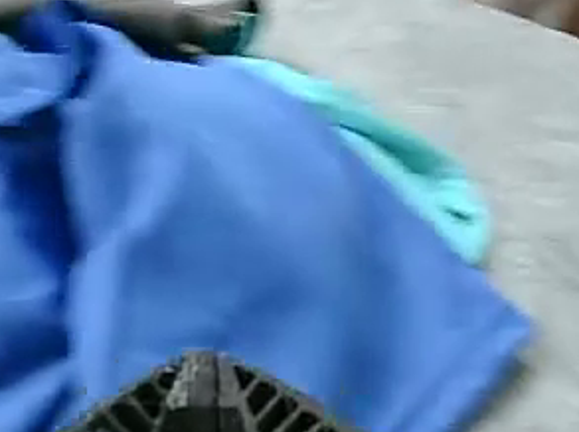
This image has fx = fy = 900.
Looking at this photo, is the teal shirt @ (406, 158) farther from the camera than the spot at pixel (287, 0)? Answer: Nope.
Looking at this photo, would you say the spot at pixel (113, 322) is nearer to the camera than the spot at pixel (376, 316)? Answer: Yep.
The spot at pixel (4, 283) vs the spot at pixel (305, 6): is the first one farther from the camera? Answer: Nope.
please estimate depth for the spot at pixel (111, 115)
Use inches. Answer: 11.7 inches.
